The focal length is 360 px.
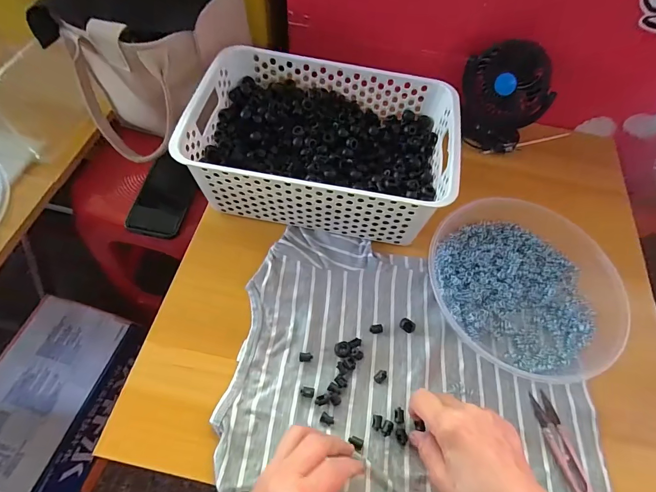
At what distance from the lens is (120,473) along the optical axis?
2.580 feet

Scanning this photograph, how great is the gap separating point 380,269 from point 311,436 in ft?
0.692

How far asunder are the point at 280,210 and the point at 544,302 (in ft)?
1.109

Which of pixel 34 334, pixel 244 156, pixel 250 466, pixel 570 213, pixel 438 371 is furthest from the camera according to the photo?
pixel 34 334

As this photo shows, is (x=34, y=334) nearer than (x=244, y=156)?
No

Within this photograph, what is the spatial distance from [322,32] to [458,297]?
0.463 meters

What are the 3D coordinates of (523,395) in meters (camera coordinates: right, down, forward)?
(0.215, 0.163, 0.389)

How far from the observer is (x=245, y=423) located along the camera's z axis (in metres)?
0.357

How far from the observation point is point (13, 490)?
0.601 metres

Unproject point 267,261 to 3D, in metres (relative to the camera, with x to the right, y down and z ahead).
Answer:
(-0.074, 0.019, 0.439)

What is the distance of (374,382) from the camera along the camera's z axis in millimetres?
385

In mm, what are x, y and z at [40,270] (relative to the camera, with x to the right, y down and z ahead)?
(-600, 52, 759)

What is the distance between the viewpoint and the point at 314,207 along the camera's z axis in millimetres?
412

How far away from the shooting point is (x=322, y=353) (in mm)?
397

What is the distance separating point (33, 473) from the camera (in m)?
0.619

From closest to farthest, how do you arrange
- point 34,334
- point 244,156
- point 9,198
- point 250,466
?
1. point 250,466
2. point 244,156
3. point 9,198
4. point 34,334

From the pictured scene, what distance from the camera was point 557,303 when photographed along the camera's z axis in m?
0.430

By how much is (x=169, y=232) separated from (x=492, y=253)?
0.461 meters

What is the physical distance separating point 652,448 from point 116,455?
0.577 meters

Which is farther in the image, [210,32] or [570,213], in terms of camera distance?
[570,213]

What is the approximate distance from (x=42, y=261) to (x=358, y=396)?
0.739 m

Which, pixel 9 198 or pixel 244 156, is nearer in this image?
pixel 244 156

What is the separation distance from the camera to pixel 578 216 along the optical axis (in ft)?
2.019
